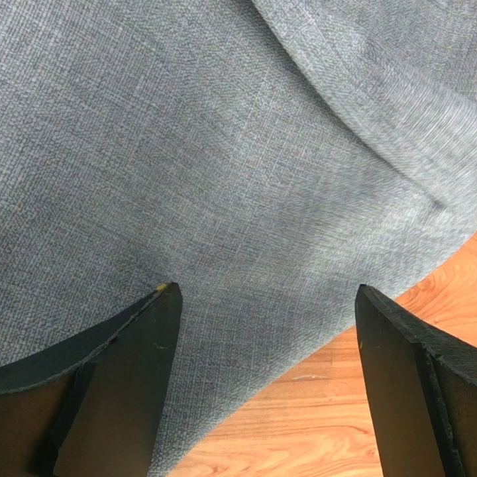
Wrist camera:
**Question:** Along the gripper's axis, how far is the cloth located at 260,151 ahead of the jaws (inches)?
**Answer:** 1.9 inches.

